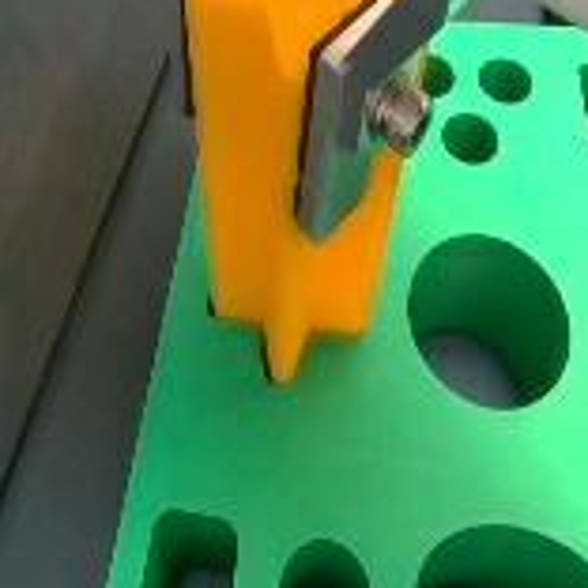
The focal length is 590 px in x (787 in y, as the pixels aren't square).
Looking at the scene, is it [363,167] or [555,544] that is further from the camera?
[555,544]

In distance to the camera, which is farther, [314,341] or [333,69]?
[314,341]

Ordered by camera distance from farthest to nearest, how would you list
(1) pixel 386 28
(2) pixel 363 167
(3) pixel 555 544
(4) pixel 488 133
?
(4) pixel 488 133 > (3) pixel 555 544 > (2) pixel 363 167 > (1) pixel 386 28

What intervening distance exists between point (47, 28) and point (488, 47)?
0.212 metres

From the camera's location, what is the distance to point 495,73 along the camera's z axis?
270mm

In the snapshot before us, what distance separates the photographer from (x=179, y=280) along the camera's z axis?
218 millimetres

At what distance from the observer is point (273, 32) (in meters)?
0.123

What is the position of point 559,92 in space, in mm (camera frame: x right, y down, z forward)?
(110, -63, 255)

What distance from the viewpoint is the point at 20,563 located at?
0.732 feet

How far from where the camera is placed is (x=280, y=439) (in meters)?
0.192

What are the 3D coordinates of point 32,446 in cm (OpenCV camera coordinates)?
(-11.2, 4.9, 24.4)

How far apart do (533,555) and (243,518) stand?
0.088m

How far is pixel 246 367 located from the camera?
0.665 feet

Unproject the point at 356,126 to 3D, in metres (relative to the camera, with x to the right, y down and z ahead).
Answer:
(0.013, -0.026, 0.123)

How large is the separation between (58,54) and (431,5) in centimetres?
23.9

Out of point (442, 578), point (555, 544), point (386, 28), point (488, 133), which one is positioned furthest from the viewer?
point (488, 133)

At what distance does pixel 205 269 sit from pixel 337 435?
68 mm

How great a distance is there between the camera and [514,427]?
0.193 m

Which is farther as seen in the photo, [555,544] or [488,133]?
[488,133]

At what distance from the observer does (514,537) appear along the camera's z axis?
7.27 inches

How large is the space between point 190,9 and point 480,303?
162 mm

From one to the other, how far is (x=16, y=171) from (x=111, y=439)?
0.342 ft

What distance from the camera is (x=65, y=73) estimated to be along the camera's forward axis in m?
0.291
